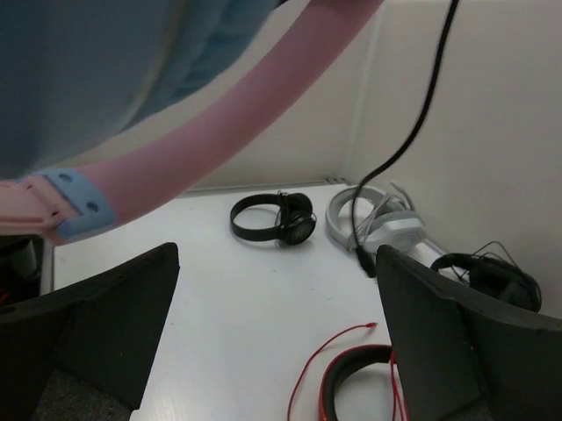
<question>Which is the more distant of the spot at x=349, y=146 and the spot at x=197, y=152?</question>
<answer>I'd go with the spot at x=349, y=146.</answer>
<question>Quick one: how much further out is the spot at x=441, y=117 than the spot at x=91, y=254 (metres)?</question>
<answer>It's 0.209m farther away.</answer>
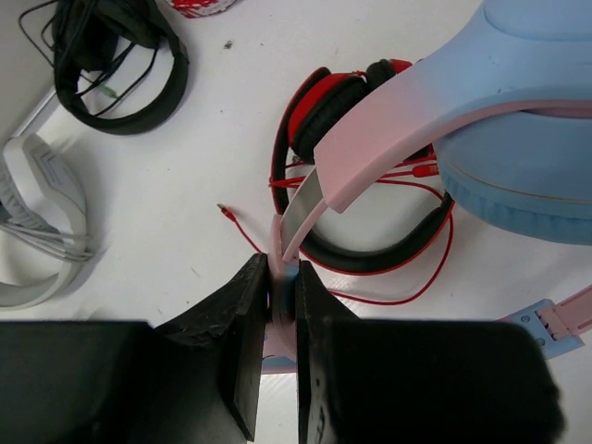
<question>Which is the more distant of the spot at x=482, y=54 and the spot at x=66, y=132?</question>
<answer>I'd go with the spot at x=66, y=132.</answer>
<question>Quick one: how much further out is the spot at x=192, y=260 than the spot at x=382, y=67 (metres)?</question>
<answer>It's 0.123m farther away.</answer>
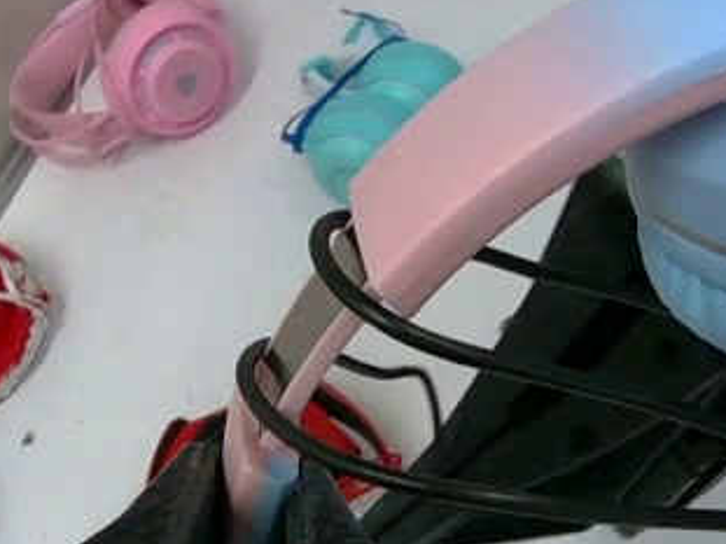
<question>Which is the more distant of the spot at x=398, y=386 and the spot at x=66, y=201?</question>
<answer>I'd go with the spot at x=66, y=201.</answer>
